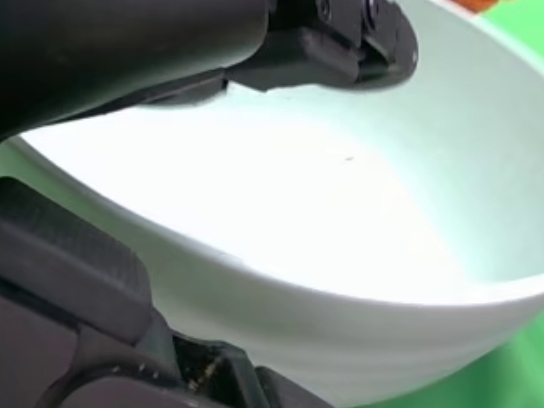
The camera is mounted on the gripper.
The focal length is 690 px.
hey which is further back, pixel (21,20) or pixel (539,367)
[A] pixel (21,20)
[B] pixel (539,367)

B

Give me the depth of pixel (354,257).
[A] 5.5cm
[B] 26.3cm
[C] 12.0cm
[D] 57.9cm

B

distance from camera to pixel (269,293)?
[A] 22.3cm
[B] 15.4cm

B

What is the depth value of pixel (530,328)?
[A] 19.3cm
[B] 28.0cm

B

Depth to pixel (143,84), please.
[A] 4.2cm
[B] 20.3cm
[C] 9.3cm

C

How distant is pixel (530,328) from pixel (539,367)?

2.1cm.

Give the depth of pixel (129,377) relative to the camera.
[A] 7.0cm
[B] 9.9cm

B

